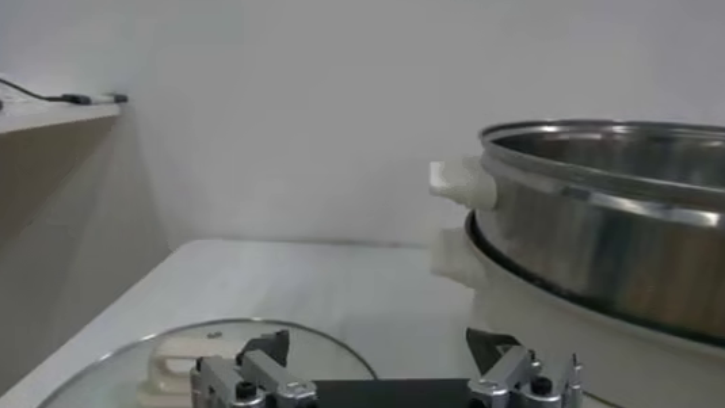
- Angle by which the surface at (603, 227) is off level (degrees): 87
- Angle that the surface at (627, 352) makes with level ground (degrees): 86
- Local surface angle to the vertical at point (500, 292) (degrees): 14
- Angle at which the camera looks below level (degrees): 17
